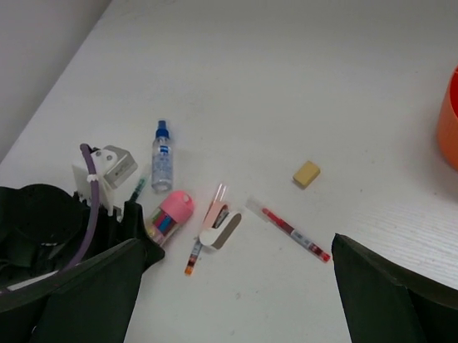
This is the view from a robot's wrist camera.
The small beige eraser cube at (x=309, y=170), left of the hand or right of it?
right
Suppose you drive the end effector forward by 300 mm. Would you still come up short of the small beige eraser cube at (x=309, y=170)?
no
